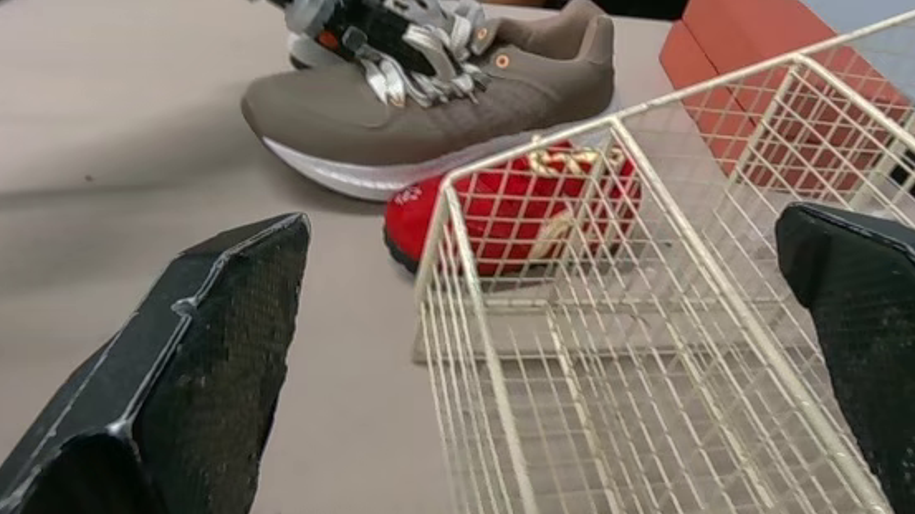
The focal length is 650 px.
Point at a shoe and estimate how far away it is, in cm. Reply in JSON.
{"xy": [366, 126], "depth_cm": 37.0}
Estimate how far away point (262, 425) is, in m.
0.081
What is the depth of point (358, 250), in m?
0.359
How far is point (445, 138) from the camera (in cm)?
38.4
